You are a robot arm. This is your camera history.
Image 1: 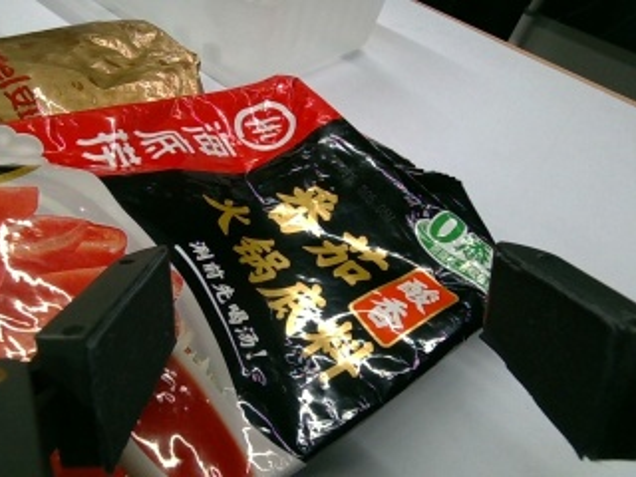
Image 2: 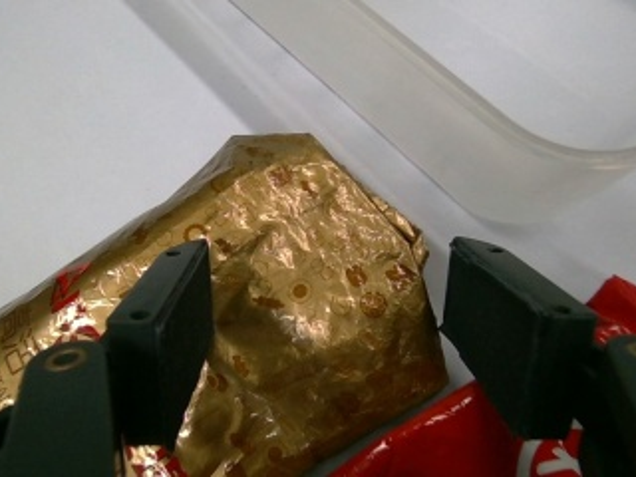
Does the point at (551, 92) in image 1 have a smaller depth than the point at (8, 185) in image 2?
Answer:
No
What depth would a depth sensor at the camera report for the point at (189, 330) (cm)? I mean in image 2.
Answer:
About 7 cm
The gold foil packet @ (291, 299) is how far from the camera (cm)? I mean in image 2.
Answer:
About 10 cm
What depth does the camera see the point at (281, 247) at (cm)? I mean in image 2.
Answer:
About 11 cm
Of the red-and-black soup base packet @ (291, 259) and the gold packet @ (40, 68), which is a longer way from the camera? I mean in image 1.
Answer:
The gold packet
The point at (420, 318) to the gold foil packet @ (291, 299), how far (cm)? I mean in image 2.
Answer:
About 3 cm
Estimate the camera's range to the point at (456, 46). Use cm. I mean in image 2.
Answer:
About 16 cm
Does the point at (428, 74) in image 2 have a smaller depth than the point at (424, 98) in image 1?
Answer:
Yes
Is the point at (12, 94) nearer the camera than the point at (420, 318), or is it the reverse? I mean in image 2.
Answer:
The point at (420, 318)
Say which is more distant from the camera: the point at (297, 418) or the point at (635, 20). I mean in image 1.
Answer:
The point at (635, 20)
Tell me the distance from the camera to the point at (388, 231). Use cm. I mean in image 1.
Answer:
About 15 cm
